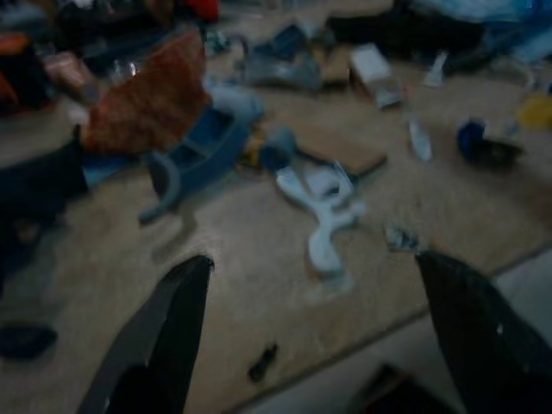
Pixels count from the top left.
Query: Is it the case that pixel x=231, y=80 lies farther from the camera than pixel x=13, y=200? (Y/N)
Result: Y
Query: Say the depth of pixel x=99, y=174.
Result: It's 0.329 m away.
Query: How far is pixel x=67, y=323 from me, looking through this camera?
Result: It's 0.216 m away.
Query: Estimate the camera's range to pixel x=463, y=247.
Result: 0.223 m or so.
Query: Check whether pixel x=172, y=210 lies at a greater depth than pixel x=365, y=80. (Y/N)
Result: N
